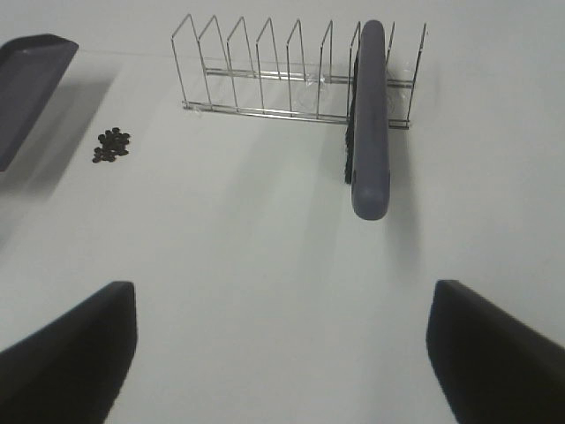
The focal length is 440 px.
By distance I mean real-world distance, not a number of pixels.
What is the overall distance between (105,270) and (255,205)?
0.165 meters

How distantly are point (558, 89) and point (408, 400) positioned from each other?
447 mm

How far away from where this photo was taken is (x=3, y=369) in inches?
2.97

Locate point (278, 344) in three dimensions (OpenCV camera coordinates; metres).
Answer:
(-0.004, 0.129, 0.388)

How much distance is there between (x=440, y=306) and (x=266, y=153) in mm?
433

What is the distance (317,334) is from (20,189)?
378 mm

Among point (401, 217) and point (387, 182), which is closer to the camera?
point (387, 182)

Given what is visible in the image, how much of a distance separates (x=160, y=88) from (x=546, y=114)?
1.645ft

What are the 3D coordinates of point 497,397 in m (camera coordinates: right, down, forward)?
(0.043, 0.040, 0.089)

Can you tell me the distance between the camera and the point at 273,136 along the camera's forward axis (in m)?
0.552

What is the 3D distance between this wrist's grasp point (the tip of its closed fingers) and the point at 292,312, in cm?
29.4

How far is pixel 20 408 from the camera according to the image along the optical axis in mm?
68

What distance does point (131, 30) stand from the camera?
71.4 centimetres

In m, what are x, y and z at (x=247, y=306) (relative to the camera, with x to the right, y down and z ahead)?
(-0.033, 0.102, 0.411)

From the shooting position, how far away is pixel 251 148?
1.774ft

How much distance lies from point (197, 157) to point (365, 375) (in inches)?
12.17

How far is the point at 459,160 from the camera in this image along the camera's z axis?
0.510 metres

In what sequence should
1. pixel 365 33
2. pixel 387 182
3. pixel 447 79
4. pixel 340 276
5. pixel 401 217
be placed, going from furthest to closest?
1. pixel 447 79
2. pixel 365 33
3. pixel 401 217
4. pixel 340 276
5. pixel 387 182

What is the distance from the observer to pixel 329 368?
373 mm

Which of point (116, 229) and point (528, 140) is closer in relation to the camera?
point (116, 229)

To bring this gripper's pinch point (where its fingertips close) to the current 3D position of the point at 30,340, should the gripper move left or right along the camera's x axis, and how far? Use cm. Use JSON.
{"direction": "left", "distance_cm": 4.9}

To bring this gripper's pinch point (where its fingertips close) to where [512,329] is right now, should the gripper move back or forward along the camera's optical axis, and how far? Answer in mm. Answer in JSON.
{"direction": "back", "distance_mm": 29}

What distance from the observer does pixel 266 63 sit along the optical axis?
64.6cm

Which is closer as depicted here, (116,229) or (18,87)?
(116,229)

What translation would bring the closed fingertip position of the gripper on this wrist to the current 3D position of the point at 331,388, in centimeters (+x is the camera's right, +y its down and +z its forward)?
(4.0, 12.5, 24.3)

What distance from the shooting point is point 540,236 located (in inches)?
17.32

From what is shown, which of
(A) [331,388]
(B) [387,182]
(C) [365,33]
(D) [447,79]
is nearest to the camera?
(B) [387,182]
